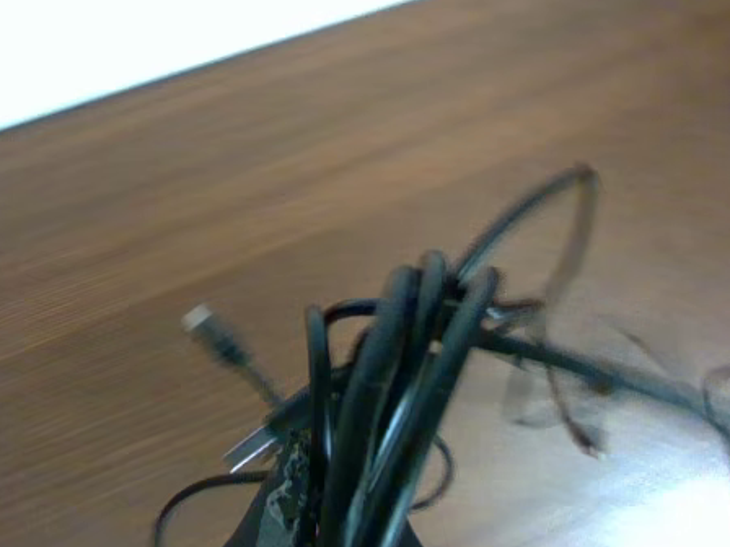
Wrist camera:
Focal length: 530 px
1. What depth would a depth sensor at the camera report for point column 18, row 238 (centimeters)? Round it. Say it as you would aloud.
thirty-four centimetres
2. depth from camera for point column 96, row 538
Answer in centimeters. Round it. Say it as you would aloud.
thirty-one centimetres
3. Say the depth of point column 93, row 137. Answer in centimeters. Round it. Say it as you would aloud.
thirty-six centimetres
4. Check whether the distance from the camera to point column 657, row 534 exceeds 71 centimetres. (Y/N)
N
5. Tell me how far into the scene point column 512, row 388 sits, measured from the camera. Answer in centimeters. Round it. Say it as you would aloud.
thirty-seven centimetres
